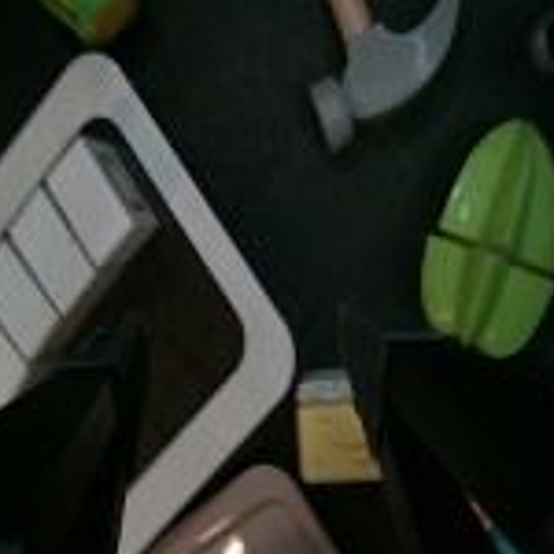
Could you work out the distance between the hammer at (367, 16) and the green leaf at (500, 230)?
93 millimeters

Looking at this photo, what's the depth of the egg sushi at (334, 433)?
263 millimeters

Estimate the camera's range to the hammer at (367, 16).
267 millimeters

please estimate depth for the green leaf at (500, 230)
240 millimeters

